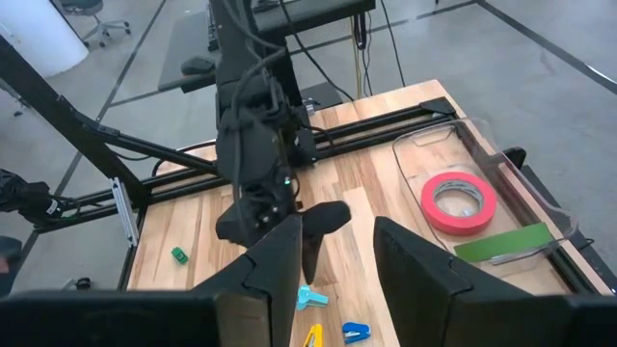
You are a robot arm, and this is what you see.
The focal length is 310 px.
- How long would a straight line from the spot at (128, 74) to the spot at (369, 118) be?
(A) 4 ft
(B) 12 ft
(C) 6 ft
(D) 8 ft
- B
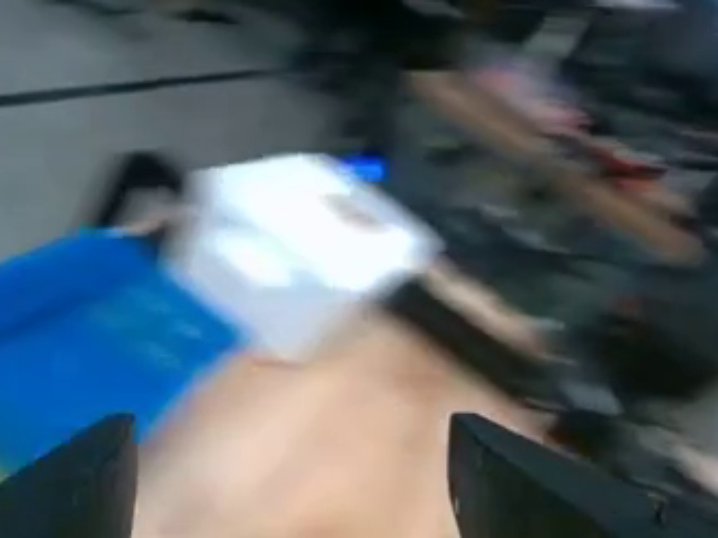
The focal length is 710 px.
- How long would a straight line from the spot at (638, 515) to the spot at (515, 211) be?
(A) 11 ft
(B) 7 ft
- A
